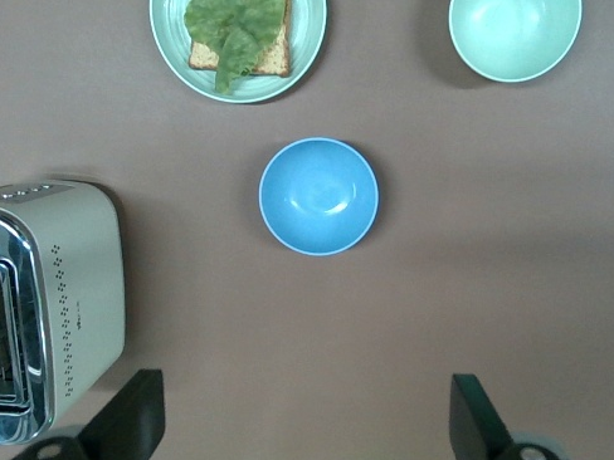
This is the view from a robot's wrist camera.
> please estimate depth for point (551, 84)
about 542 mm
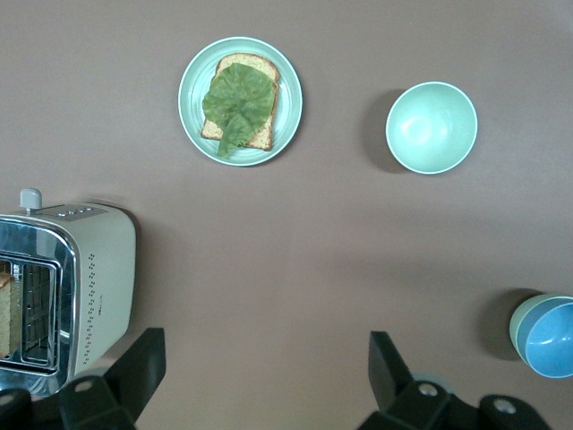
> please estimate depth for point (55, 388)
about 477 mm
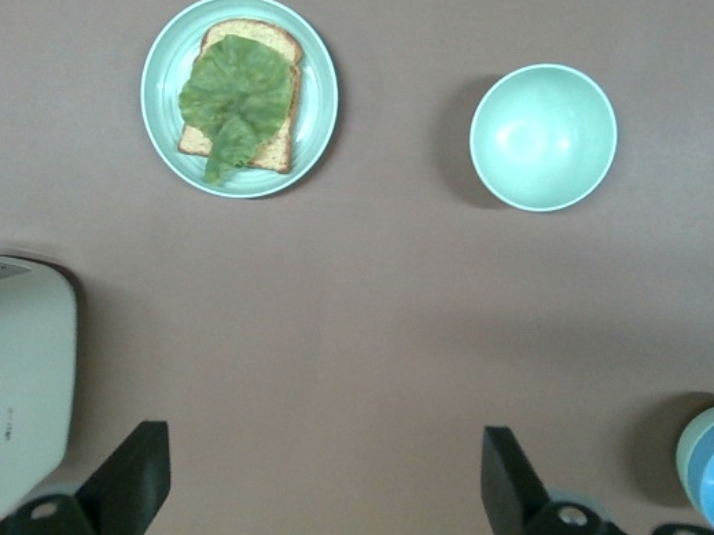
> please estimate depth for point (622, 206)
about 548 mm
